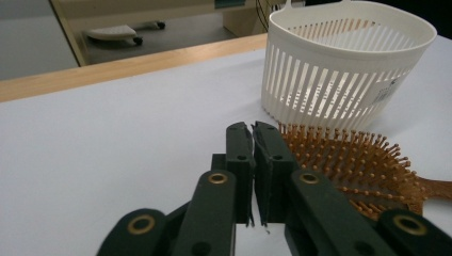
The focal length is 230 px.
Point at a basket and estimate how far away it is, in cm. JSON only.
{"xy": [368, 56], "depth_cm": 17.5}
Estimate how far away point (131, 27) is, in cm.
190.5
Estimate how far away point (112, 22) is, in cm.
120.3
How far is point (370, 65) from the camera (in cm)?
18.1
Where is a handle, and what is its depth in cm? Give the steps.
Location: (438, 188)
Edges: (434, 197), (436, 180)
Span in the image = √((436 − 434)² + (197 − 180)²) = 17 px
Physical span ≈ 1.5 cm
Depth = focal length × physical span ÷ span in the image = 230 × 1.5 ÷ 17 = 20.3 cm
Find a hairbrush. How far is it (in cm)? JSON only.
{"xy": [362, 164], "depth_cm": 10.7}
